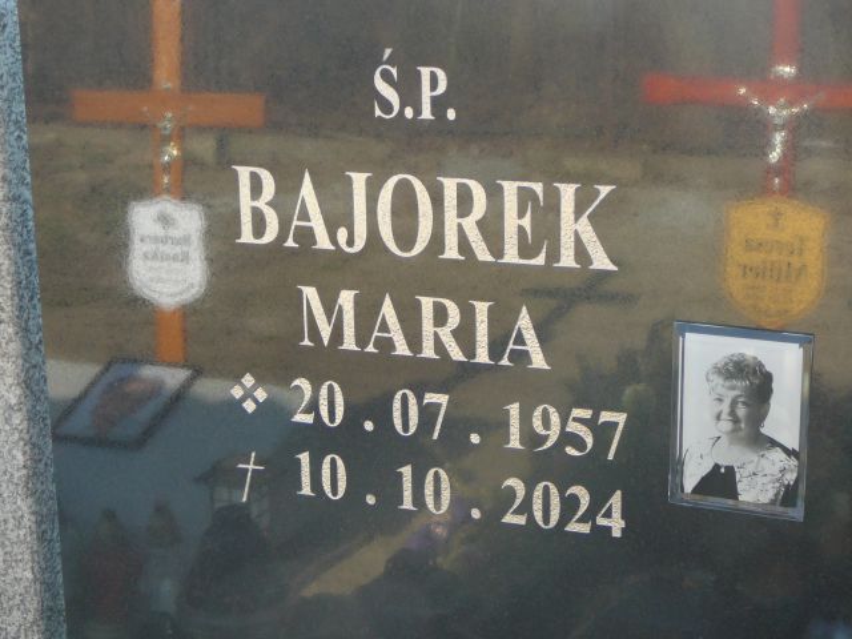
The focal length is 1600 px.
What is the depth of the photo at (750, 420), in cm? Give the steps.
Endpoints: (740, 328), (740, 511)
True span ≈ 16.7 cm
Span in the image = 511 - 328 = 183 px
Depth = focal length * true span / span in the image = 1600 * 16.7 / 183 = 146.0 cm
